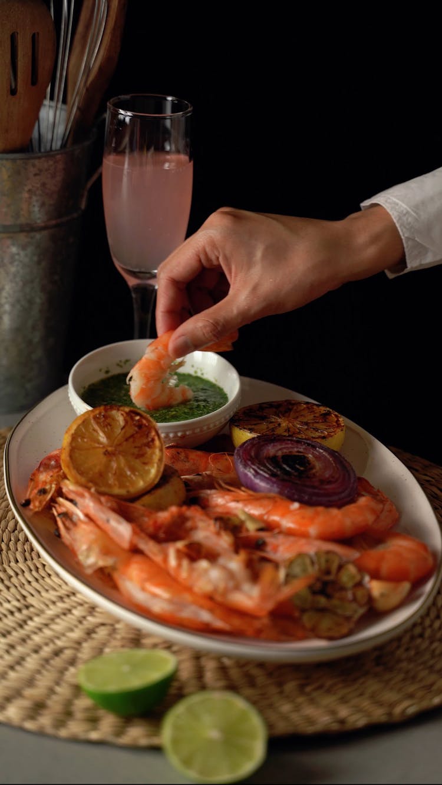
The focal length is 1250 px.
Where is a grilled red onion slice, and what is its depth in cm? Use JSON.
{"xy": [296, 470], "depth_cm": 64.1}
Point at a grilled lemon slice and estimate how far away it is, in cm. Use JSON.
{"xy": [289, 422], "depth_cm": 72.0}
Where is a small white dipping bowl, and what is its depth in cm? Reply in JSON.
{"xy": [192, 365], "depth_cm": 80.1}
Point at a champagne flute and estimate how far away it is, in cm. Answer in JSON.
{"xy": [147, 190], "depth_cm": 78.3}
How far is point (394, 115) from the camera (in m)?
0.854
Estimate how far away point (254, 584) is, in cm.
56.9
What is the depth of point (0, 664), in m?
0.598
